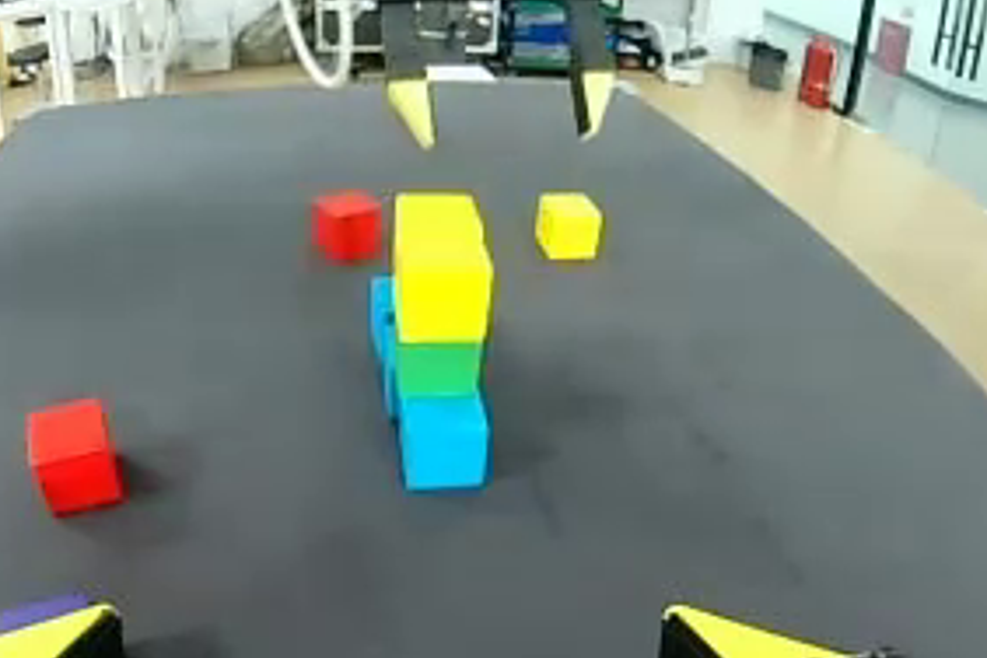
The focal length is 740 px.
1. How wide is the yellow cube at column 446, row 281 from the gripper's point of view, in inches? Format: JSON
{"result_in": 1.2}
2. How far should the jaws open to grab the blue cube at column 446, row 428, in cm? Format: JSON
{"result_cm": 3.2}
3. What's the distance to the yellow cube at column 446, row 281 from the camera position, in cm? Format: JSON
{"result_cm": 24.5}
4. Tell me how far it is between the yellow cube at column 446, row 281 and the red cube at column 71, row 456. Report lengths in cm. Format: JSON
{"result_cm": 14.7}
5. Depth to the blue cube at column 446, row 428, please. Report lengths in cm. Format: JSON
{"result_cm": 27.0}
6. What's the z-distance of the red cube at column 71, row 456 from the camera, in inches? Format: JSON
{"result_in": 9.7}
